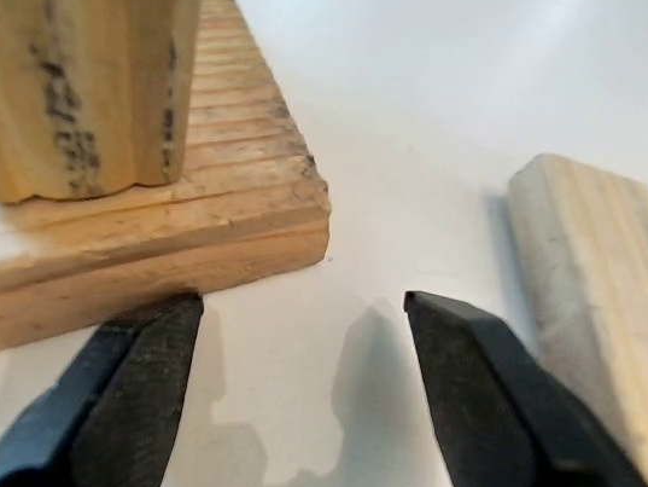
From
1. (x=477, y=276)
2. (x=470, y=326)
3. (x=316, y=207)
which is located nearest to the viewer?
(x=470, y=326)

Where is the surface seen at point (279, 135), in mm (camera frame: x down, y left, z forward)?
(-29, 12, 104)

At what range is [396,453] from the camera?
0.281 ft

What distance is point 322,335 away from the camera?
0.100 metres

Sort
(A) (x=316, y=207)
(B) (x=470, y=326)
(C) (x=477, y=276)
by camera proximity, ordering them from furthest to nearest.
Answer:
1. (C) (x=477, y=276)
2. (A) (x=316, y=207)
3. (B) (x=470, y=326)

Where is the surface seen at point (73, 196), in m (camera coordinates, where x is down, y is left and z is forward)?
(-0.010, 0.054, 0.078)

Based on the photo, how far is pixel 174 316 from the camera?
3.18 inches

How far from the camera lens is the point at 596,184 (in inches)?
4.99

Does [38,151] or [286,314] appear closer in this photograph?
[38,151]

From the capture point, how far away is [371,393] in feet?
0.307

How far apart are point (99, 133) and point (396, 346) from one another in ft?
0.283

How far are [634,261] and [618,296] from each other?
17 millimetres

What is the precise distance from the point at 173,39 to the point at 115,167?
0.093 ft

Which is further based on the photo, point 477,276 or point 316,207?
point 477,276

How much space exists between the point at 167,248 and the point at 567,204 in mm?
117

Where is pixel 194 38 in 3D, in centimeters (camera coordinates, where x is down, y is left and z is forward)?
(-3.7, 2.3, 6.9)

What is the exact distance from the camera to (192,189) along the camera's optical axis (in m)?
0.087

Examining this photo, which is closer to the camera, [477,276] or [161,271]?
[161,271]

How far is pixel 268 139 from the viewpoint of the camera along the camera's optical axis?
0.102m

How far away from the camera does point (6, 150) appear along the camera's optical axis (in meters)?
0.068

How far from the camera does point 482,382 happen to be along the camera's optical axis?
62 millimetres

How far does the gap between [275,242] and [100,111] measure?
46mm
